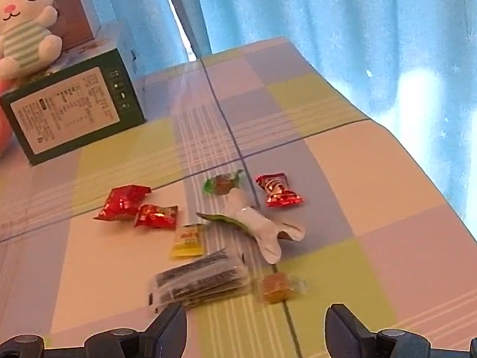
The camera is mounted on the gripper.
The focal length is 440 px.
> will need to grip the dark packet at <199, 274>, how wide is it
3.3cm
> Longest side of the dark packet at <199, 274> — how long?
8.7cm
